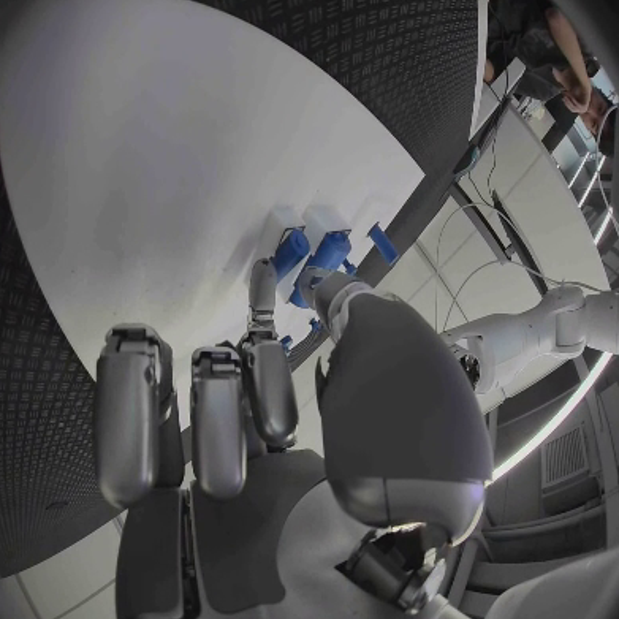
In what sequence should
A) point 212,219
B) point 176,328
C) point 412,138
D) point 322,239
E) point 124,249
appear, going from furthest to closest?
point 412,138 > point 322,239 > point 176,328 > point 212,219 > point 124,249

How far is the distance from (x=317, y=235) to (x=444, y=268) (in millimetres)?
1397

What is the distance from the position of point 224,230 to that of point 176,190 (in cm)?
3.3

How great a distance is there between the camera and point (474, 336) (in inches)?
11.75

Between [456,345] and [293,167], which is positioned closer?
[293,167]

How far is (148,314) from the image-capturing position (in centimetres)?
9.0

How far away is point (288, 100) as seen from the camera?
73 mm

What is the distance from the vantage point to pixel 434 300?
1250 millimetres

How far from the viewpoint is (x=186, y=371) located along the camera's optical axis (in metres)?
0.17

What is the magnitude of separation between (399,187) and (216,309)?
237 mm

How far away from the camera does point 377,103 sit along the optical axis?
0.360 ft

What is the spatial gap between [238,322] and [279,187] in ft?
0.35

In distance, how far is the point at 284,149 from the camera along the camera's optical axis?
90mm

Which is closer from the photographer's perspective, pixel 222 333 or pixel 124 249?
pixel 124 249

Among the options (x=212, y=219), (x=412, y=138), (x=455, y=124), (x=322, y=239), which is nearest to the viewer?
(x=212, y=219)

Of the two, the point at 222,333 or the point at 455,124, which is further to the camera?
the point at 455,124

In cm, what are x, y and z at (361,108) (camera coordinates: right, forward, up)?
(3.1, 10.4, 9.5)

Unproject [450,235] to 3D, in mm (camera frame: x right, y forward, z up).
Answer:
(887, 1155, 387)

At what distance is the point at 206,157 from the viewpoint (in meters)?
0.07

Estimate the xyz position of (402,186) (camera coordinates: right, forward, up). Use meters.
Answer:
(0.119, 0.242, 0.127)

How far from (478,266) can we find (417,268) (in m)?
0.41

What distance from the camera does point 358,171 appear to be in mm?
150
